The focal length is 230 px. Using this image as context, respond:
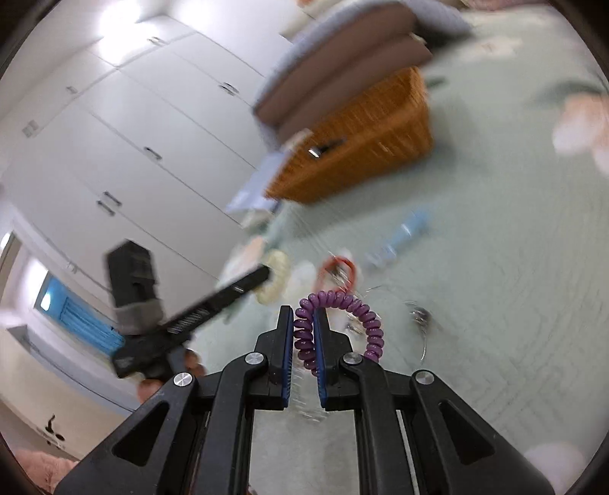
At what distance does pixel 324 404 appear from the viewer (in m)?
0.07

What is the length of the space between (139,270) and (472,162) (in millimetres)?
320

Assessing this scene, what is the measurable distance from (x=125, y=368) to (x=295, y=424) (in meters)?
0.14

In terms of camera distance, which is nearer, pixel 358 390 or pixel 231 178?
pixel 358 390

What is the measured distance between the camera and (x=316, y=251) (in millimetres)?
277

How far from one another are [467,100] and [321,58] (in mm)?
484

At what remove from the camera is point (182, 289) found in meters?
1.08

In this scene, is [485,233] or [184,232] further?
[184,232]

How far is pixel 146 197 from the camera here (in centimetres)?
100.1

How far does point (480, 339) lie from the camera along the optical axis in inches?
3.74

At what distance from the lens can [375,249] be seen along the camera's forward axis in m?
0.20

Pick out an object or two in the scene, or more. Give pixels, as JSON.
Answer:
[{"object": "purple spiral hair tie", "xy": [343, 324]}]

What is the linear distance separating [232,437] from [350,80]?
2.385 feet

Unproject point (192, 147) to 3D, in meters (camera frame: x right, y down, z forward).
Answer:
(-0.676, -0.647, 1.206)

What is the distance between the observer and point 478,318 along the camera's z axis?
102 millimetres

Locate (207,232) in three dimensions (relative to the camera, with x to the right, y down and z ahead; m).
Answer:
(-0.527, -0.119, 1.209)

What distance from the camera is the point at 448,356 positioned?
105 millimetres

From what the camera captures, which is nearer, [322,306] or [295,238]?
[322,306]
